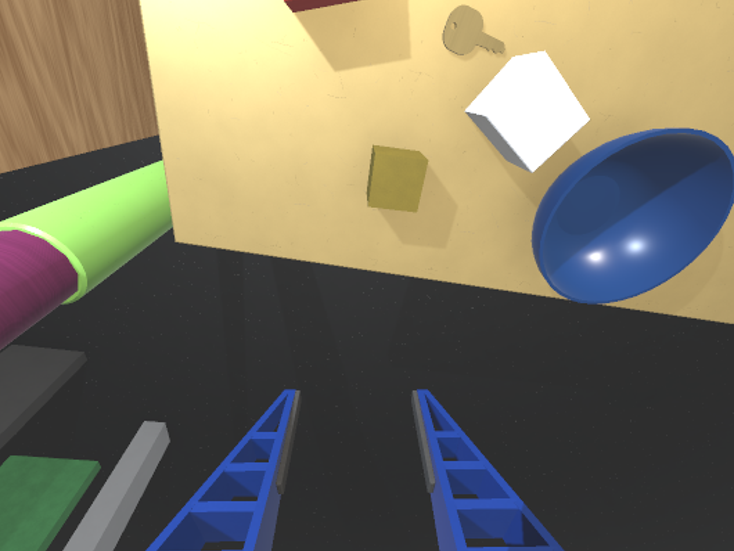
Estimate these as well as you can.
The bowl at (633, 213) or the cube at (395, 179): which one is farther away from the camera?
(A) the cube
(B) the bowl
(B) the bowl
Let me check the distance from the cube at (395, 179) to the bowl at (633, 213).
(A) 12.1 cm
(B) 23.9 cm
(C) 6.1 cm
(B) 23.9 cm
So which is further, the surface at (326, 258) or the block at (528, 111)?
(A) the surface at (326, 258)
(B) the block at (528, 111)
(A) the surface at (326, 258)
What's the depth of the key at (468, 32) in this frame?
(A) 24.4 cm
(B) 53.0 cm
(A) 24.4 cm
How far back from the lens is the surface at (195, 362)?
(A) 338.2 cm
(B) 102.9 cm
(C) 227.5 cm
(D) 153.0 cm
(D) 153.0 cm
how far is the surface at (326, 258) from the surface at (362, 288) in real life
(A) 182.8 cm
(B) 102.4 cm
(B) 102.4 cm
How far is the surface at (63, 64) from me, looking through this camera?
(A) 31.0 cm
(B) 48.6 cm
(B) 48.6 cm
